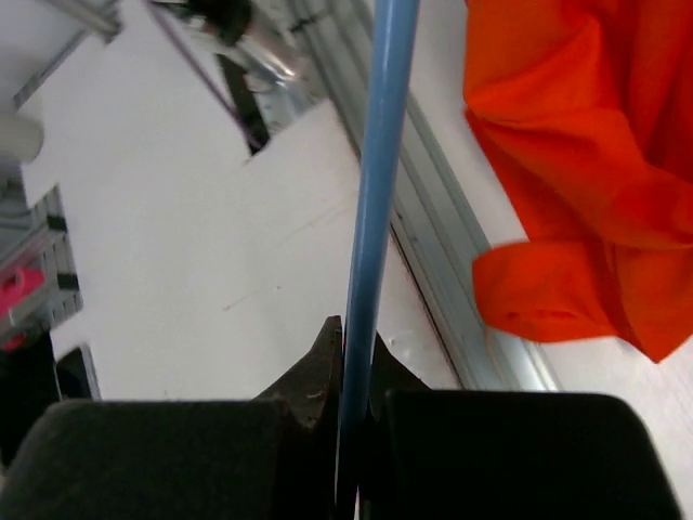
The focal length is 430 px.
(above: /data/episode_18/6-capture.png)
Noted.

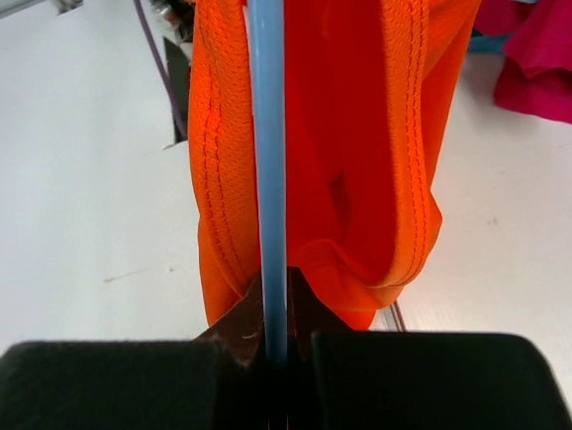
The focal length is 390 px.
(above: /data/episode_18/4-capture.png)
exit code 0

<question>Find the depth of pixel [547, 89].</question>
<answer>Close to 403 mm.</answer>
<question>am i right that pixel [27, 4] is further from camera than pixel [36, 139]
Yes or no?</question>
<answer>Yes</answer>
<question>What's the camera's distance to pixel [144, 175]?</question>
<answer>I'd estimate 509 mm.</answer>
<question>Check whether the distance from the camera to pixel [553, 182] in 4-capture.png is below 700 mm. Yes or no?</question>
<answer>Yes</answer>
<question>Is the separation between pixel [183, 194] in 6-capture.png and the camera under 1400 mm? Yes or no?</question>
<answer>Yes</answer>
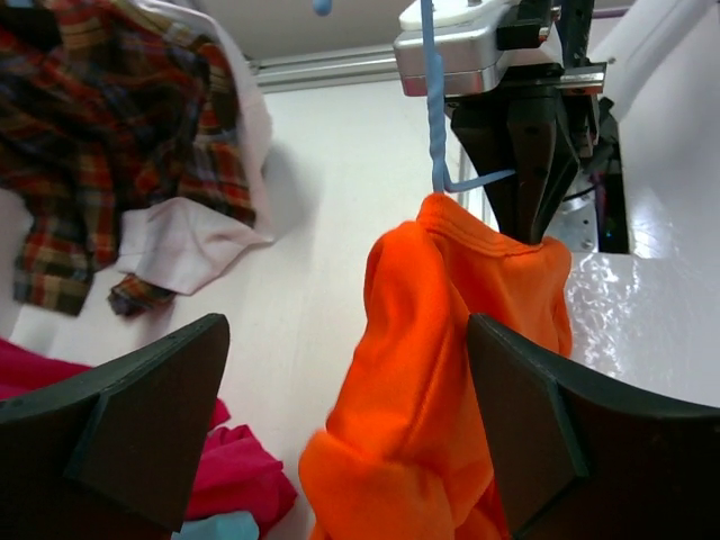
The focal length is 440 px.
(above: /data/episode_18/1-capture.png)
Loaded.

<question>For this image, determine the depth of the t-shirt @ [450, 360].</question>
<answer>137 mm from the camera.</answer>
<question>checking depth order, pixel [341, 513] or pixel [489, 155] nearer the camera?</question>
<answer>The closer one is pixel [341, 513].</answer>
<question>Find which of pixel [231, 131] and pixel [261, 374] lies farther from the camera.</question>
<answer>Pixel [261, 374], by depth.</answer>
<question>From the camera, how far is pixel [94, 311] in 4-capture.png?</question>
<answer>I'd say 453 mm.</answer>
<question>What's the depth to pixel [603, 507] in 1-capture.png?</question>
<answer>Estimated at 69 mm.</answer>
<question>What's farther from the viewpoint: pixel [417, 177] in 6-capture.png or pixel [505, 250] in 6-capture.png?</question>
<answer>Pixel [417, 177] in 6-capture.png, I'd say.</answer>
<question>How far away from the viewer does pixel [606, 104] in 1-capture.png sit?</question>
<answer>I'd estimate 411 mm.</answer>
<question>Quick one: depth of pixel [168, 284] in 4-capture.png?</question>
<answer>443 mm from the camera.</answer>
